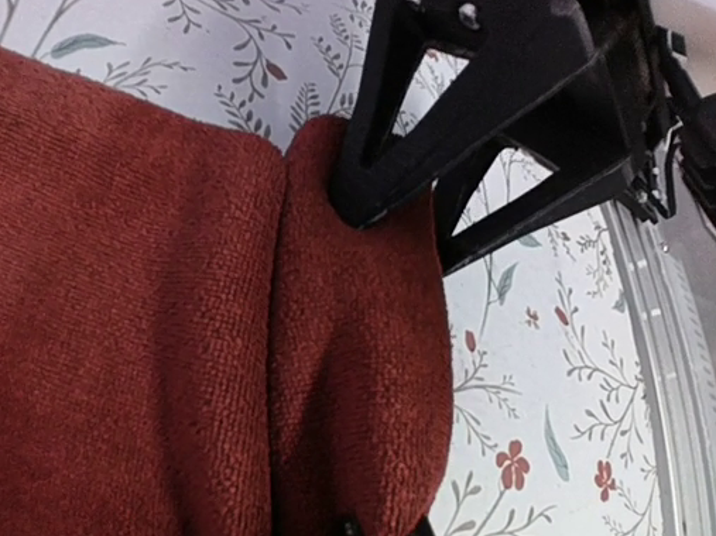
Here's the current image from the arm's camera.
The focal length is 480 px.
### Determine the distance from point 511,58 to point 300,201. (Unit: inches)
2.4

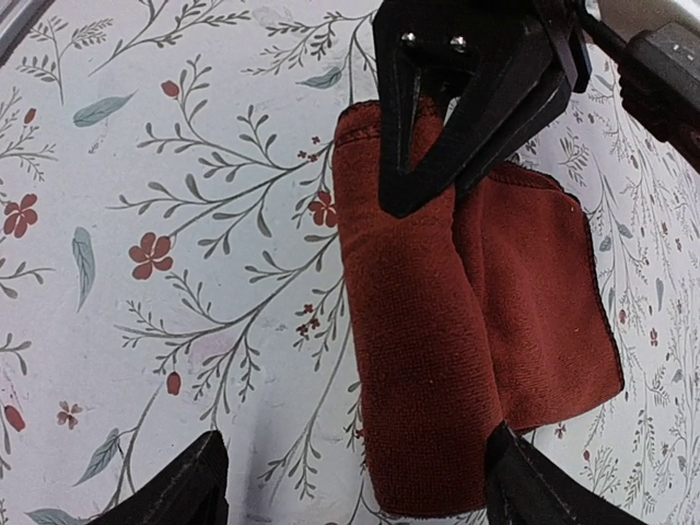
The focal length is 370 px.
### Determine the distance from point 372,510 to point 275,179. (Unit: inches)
5.7

